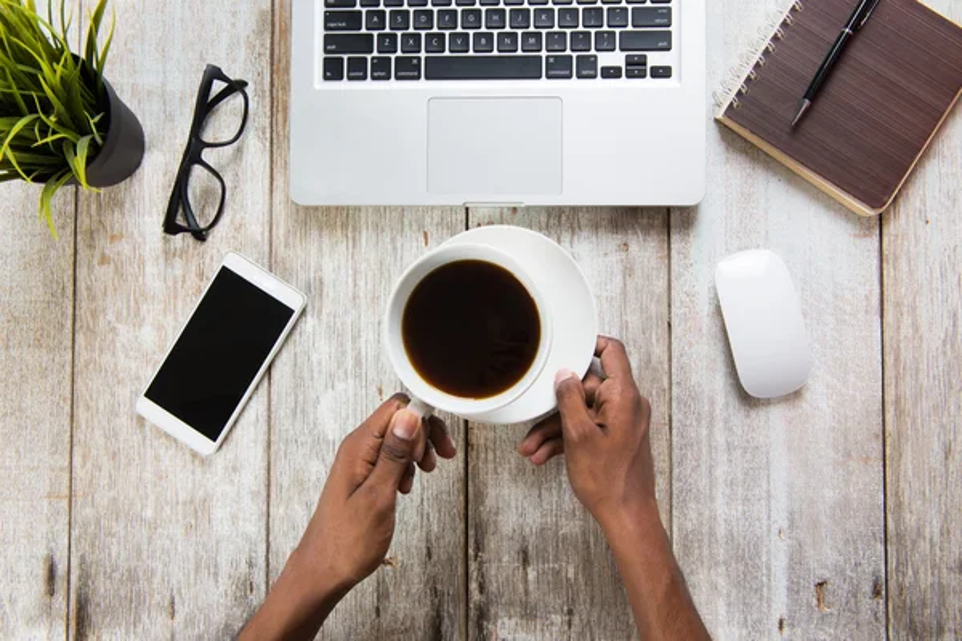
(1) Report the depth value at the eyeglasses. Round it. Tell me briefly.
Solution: The eyeglasses sits 74 cm from the camera.
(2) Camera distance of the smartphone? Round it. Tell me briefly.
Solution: The smartphone is at a depth of 74 cm.
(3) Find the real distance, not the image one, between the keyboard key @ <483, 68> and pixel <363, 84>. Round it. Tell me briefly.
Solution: Pixel <363, 84> lies at a distance from the keyboard key @ <483, 68> of about 9 cm.
